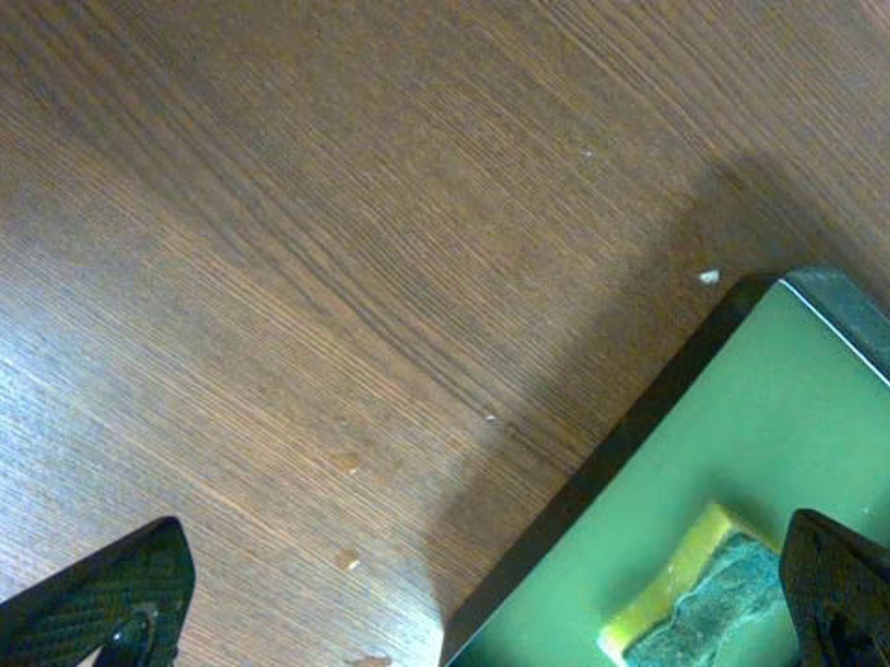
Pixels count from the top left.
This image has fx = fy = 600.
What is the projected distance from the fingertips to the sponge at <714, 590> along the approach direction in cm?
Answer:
13.8 cm
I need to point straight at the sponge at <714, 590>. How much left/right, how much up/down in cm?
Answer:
right: 11.0 cm, then down: 16.9 cm
